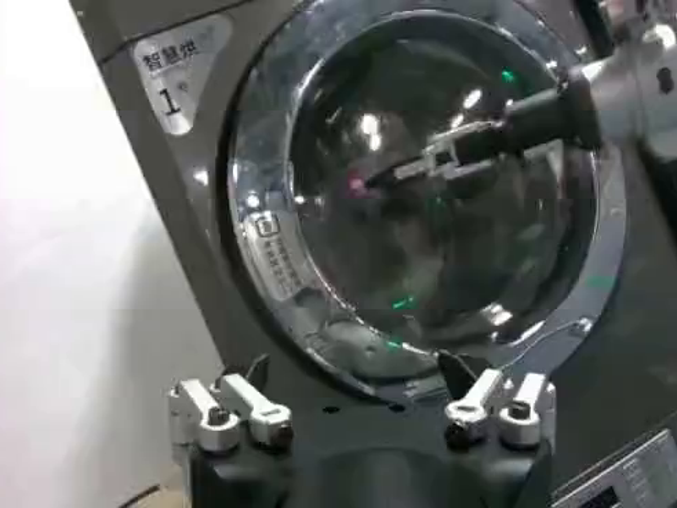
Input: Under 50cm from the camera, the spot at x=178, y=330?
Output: No
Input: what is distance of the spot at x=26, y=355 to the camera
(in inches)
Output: 47.7
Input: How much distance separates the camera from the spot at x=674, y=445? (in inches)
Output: 23.1
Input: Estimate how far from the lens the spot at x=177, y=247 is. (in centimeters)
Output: 55.7
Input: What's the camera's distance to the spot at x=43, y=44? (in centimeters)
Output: 128.1
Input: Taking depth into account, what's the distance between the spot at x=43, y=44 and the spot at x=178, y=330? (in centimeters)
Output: 90.3
